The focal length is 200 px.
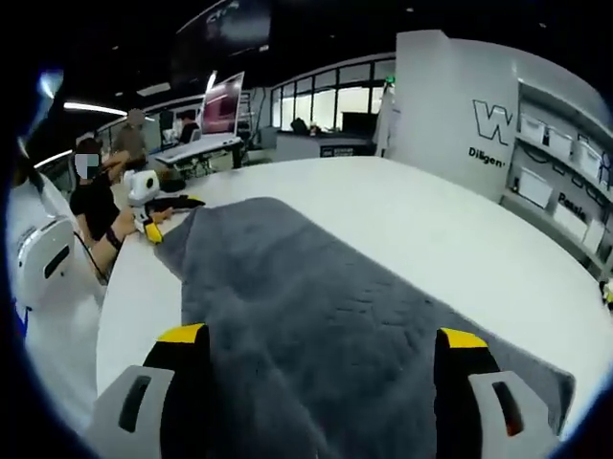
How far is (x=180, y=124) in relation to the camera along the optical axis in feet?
7.896

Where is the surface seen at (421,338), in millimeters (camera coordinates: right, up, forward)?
(104, -100, 167)

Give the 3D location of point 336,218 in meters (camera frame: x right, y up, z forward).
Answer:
(0.036, 0.040, 0.395)

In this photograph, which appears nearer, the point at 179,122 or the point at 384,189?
the point at 384,189

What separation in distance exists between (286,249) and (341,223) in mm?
131

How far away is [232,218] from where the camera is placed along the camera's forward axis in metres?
0.369

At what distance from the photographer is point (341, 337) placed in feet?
0.575

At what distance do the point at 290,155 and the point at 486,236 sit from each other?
2802 mm

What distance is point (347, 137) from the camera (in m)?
2.376

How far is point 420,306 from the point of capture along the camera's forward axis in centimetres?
20.3

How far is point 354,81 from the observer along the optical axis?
329.2 cm

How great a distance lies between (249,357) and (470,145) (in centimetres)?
274.7

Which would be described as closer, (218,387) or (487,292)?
(218,387)

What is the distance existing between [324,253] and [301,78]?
6.451 metres

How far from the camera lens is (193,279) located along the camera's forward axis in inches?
8.86

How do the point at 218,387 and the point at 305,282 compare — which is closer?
the point at 218,387

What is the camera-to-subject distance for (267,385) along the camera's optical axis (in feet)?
0.419

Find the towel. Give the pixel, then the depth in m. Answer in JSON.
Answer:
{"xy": [316, 325], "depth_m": 0.187}
